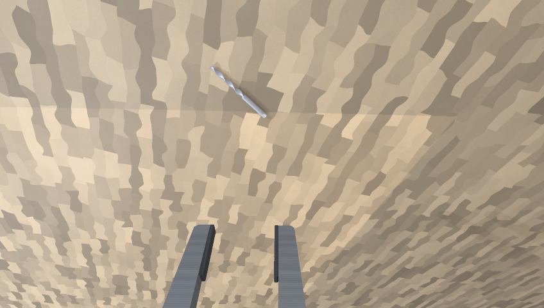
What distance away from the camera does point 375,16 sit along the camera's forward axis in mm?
149

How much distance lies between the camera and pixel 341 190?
0.789ft

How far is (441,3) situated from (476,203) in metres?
0.20

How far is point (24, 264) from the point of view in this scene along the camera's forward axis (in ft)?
1.05

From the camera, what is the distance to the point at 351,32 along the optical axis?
15.4cm

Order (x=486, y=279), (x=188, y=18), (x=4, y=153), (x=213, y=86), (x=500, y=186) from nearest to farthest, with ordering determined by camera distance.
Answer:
(x=188, y=18) < (x=213, y=86) < (x=4, y=153) < (x=500, y=186) < (x=486, y=279)

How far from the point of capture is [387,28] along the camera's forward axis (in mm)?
153

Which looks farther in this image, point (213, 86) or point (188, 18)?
point (213, 86)

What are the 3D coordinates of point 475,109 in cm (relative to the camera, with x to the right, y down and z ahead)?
(14.2, -3.1, 18.7)

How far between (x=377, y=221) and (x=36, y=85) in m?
0.30

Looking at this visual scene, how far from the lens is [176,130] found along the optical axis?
0.20m

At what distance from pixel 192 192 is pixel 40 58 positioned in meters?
0.14

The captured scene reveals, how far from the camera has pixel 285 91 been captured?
0.18 meters

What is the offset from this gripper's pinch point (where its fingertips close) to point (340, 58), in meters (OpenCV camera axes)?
(0.052, -0.088, 0.057)

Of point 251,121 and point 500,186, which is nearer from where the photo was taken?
point 251,121

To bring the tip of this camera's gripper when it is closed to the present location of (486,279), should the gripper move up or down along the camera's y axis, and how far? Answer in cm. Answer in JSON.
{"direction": "down", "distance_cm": 13.6}

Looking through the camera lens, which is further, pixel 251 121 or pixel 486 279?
pixel 486 279

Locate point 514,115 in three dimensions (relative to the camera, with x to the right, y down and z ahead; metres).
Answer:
(0.173, -0.027, 0.191)

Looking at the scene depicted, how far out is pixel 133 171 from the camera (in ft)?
0.73

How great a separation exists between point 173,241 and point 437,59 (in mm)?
287

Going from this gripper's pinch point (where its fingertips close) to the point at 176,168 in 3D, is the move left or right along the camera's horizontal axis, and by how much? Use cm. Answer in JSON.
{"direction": "left", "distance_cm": 6.8}

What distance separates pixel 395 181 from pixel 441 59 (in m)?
0.11

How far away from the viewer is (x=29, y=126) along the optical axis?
0.635 feet

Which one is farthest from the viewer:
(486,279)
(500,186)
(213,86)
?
(486,279)

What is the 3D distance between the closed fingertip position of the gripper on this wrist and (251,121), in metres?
0.10

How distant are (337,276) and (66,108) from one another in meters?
0.34

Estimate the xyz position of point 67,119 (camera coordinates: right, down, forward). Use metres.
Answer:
(-0.144, -0.025, 0.190)
